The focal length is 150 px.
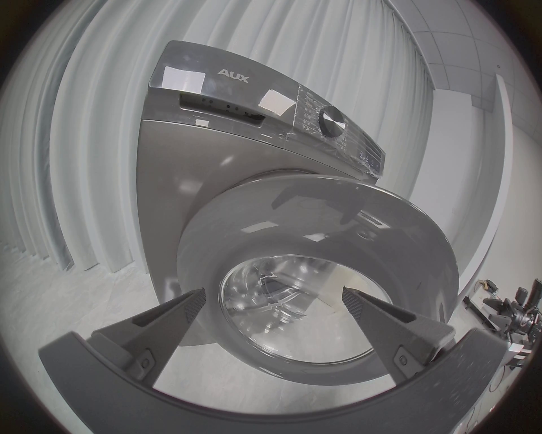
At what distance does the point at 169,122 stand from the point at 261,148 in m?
0.135

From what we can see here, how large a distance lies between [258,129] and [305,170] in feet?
0.384

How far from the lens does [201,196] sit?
8.31 inches

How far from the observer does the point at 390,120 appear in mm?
874

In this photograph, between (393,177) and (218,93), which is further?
(393,177)

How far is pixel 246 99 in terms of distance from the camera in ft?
0.539

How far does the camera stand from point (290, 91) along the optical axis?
18.7 cm

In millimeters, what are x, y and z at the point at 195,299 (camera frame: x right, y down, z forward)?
(-49, 55, 82)

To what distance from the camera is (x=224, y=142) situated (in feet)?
0.616

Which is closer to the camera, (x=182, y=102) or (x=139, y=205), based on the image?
(x=182, y=102)

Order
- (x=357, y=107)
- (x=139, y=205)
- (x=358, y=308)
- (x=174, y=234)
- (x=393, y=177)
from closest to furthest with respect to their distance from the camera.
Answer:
(x=358, y=308) < (x=139, y=205) < (x=174, y=234) < (x=357, y=107) < (x=393, y=177)

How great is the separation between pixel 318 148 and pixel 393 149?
1.417 metres

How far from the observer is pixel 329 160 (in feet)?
0.903

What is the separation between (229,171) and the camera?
211mm

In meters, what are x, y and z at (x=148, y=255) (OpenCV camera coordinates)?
(-0.216, 0.069, 0.208)

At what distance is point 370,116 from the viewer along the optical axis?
2.507 feet

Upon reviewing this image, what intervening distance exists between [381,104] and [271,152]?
1235 mm

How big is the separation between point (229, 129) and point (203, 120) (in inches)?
1.46

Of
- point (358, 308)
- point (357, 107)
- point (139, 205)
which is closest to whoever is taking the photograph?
point (358, 308)

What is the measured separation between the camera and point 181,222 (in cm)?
21.4

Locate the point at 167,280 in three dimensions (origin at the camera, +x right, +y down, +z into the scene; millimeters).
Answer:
(-208, 130, 244)

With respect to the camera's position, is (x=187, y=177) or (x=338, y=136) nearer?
(x=187, y=177)

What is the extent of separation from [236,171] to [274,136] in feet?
0.266
